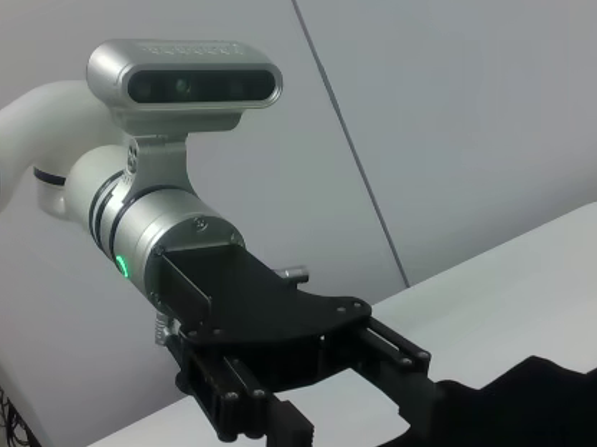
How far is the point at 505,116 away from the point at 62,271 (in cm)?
45.8

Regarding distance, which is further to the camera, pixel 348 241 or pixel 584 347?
pixel 348 241

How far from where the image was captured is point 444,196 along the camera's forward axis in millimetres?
878

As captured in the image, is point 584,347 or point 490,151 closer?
point 584,347

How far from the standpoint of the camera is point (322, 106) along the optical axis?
2.724 feet

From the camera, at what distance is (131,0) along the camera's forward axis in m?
0.765

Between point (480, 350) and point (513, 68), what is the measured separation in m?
0.312

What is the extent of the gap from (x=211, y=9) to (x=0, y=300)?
0.340 m

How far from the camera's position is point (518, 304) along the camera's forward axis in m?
0.720

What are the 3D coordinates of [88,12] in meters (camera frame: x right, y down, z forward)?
(-0.185, -0.186, 0.758)

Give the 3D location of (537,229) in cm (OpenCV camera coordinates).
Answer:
(23.0, 0.6, 84.7)

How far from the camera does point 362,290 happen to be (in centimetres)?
88.8

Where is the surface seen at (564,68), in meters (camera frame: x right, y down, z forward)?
(0.259, -0.152, 0.858)

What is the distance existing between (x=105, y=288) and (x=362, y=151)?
28.4cm

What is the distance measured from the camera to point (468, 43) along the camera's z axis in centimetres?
83.5

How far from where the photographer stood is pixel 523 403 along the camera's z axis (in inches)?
22.62

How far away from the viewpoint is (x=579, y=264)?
2.436ft

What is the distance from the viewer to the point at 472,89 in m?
0.850

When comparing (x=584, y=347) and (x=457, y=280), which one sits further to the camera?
(x=457, y=280)

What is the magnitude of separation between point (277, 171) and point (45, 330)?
0.898 feet

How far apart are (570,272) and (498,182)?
0.171 meters
